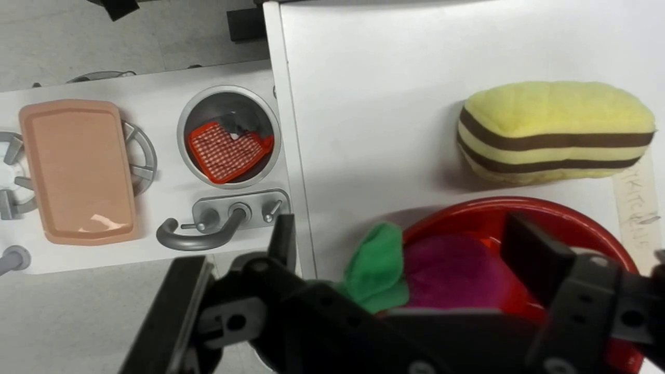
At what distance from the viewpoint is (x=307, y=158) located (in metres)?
0.226

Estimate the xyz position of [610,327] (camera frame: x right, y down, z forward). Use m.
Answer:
(0.062, 0.031, 0.085)

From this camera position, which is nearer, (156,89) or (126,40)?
(156,89)

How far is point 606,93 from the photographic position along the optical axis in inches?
7.13

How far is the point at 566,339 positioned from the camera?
0.078 m

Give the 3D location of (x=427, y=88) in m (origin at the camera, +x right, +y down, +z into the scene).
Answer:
(0.055, -0.057, 0.220)

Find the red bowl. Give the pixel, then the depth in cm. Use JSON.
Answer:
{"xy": [582, 220], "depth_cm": 18.3}

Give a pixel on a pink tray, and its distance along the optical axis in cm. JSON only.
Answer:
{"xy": [78, 171], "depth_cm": 58.4}

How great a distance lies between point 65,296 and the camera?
3.760 ft

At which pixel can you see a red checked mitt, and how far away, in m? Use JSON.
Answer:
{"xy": [226, 156], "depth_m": 0.611}

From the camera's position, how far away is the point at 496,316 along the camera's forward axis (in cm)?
9.7

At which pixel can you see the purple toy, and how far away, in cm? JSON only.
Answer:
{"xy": [451, 270], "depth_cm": 18.0}

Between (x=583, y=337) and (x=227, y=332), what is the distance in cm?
9.0

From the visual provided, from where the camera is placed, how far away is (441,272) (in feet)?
0.589

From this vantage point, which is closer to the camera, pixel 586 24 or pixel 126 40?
pixel 586 24

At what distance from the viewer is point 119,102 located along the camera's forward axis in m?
0.583

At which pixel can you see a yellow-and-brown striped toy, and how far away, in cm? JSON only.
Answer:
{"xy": [556, 124], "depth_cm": 17.6}

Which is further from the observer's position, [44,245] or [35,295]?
[35,295]

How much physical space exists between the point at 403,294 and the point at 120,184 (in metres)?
0.553

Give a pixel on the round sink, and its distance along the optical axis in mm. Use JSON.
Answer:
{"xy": [181, 135], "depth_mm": 595}

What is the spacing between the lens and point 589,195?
233mm

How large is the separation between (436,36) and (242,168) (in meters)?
0.448

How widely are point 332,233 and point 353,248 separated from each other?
0.63 inches
